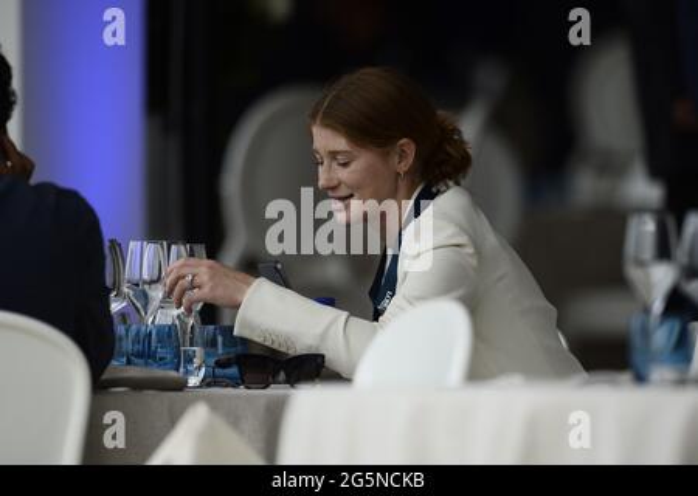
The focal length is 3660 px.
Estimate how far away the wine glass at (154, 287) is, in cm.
657.4
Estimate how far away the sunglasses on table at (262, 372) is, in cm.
647.6
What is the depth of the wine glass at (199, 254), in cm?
674.8
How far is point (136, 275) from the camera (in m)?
6.598
